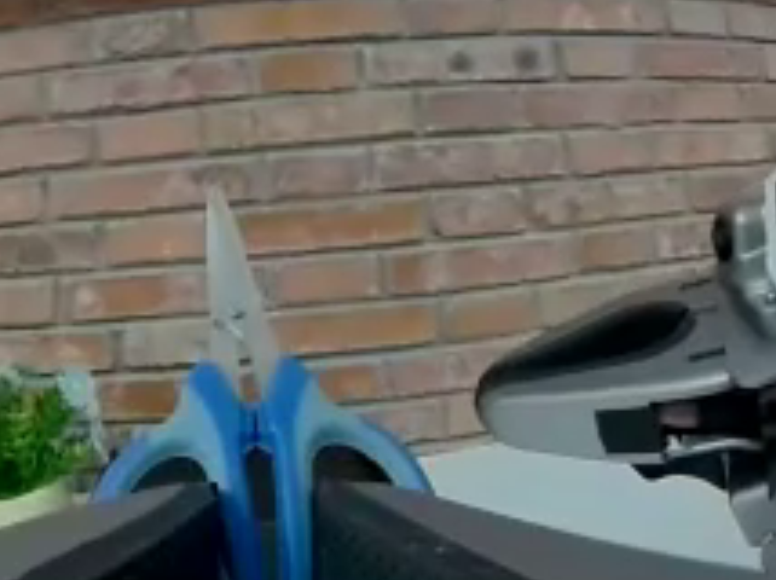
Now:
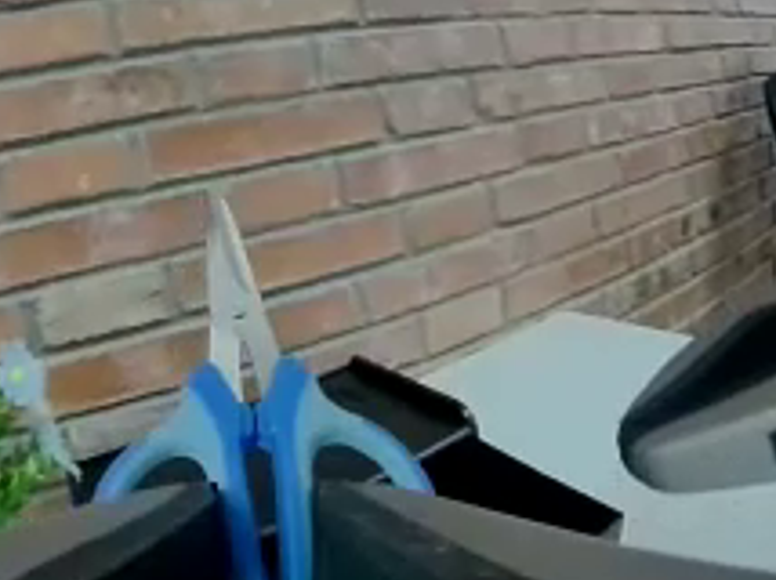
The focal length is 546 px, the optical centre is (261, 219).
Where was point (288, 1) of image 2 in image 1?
[351, 114]
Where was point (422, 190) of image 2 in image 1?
[461, 287]
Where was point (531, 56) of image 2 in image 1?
[598, 167]
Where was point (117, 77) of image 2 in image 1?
[201, 171]
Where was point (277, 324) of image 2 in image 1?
hidden
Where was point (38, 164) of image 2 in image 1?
[136, 232]
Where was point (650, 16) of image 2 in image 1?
[754, 124]
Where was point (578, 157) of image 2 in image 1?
[643, 269]
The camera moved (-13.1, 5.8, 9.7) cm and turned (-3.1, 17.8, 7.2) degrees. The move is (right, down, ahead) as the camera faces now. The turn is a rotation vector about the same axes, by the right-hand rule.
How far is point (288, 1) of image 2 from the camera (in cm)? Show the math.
In image 1: (351, 114)
Lens distortion: too large to triangulate
Depth ≈ 50.4 cm
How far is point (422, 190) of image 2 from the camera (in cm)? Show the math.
In image 1: (461, 287)
Lens distortion: small
Corrected for the turn = (461, 287) rotated by (3.1, -17.8, -7.2) degrees = (288, 240)
Disparity in x = 288 - 422 = -134 px
Pixels from centre = 288 - 261 = 27 px
Depth = (focal length · move right - pixels from centre · move ahead) / disparity = (546 · (-13.1) - 27 · 9.7) / (-134) = (-7152.6 - 261.9) / (-134) = -7414.5 / (-134) = 55.3 cm
